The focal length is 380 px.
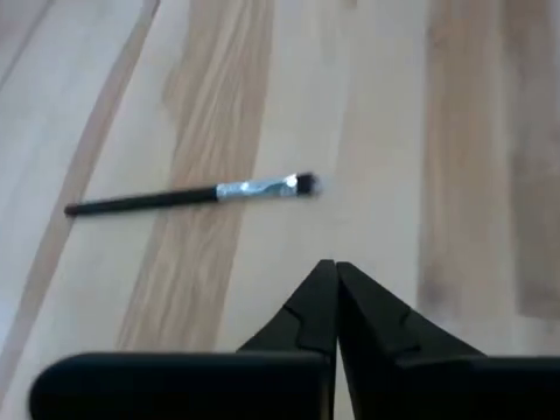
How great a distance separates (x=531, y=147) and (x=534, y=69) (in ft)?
0.17

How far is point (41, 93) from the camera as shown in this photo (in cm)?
24.7

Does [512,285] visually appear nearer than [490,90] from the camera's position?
Yes

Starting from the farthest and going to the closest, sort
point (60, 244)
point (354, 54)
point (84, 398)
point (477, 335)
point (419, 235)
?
1. point (354, 54)
2. point (60, 244)
3. point (419, 235)
4. point (477, 335)
5. point (84, 398)

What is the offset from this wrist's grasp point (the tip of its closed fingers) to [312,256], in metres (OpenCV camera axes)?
(-0.001, 0.003, 0.074)

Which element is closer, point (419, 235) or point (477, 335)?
point (477, 335)

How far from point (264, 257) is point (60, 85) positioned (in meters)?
0.18

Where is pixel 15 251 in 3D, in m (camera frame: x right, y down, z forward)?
(-0.138, 0.022, 0.205)

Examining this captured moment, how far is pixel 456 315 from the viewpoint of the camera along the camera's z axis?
0.16 meters

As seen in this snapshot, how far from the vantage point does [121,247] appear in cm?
19.8

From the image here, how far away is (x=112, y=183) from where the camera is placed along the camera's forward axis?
21.3 centimetres

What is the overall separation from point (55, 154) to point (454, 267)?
22.5 cm

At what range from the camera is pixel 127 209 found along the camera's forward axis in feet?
0.67

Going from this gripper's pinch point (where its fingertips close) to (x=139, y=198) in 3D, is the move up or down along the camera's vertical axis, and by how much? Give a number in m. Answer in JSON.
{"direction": "up", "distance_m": 0.025}

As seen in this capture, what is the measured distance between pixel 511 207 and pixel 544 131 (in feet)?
0.16

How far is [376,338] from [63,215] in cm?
19.7

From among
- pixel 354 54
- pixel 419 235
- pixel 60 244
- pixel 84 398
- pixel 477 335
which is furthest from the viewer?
pixel 354 54

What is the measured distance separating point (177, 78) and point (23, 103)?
9.9 cm

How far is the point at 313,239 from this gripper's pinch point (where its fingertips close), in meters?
0.08

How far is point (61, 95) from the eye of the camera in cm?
24.4

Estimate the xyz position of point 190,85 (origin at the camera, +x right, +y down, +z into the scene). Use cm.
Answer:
(-5.4, -7.5, 23.3)

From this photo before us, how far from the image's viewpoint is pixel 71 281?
19.4cm

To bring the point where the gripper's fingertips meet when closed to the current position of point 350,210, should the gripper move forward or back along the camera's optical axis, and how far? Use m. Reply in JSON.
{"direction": "forward", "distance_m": 0.080}

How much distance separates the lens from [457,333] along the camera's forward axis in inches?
6.31

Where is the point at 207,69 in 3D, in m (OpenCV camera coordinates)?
(-0.044, -0.086, 0.236)

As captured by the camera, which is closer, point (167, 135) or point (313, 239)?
point (313, 239)

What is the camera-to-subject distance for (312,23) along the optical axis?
0.24 m
